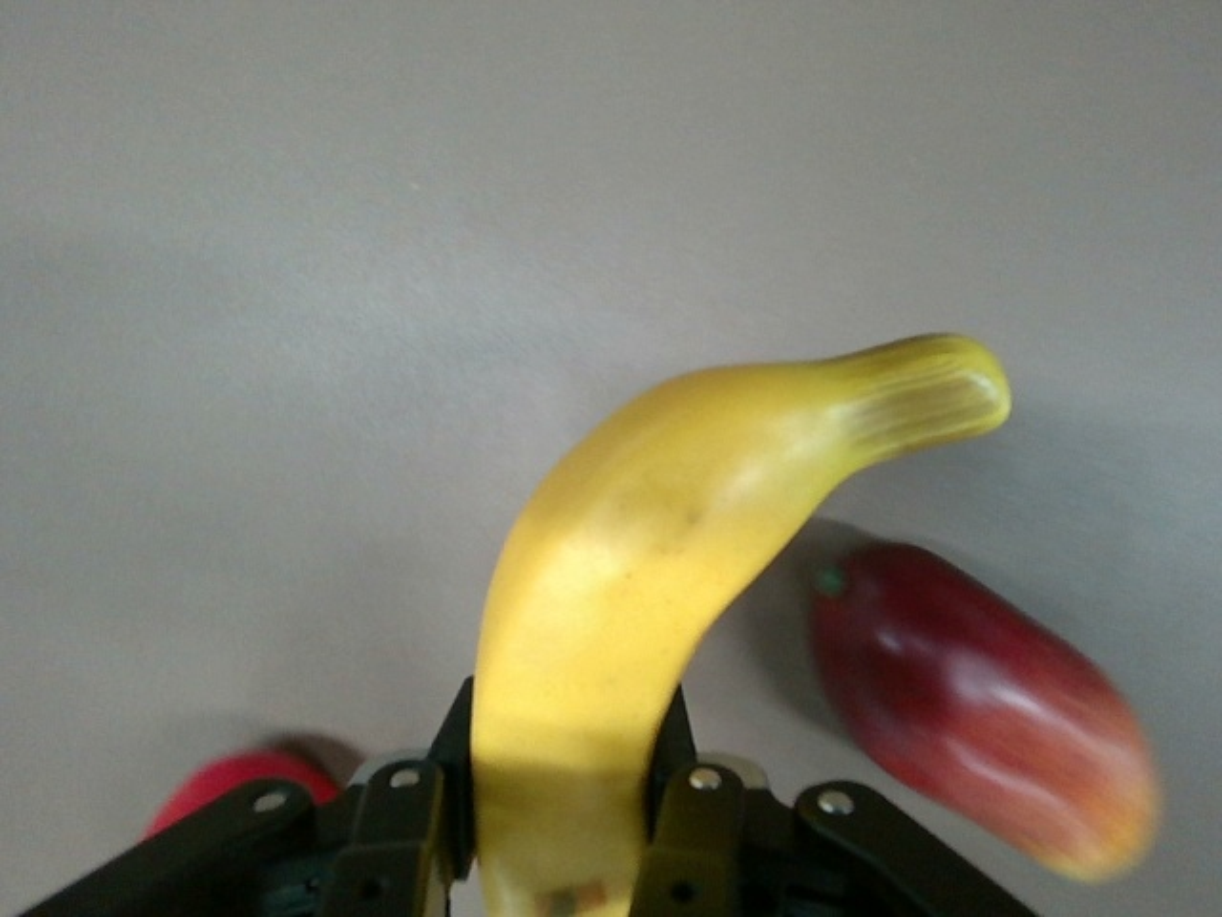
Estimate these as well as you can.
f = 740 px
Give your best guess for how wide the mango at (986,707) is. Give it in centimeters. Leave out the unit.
5.9
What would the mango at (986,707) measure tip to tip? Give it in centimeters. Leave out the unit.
11.6
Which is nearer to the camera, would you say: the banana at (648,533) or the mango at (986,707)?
banana
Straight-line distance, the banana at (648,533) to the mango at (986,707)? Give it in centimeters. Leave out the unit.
13.7
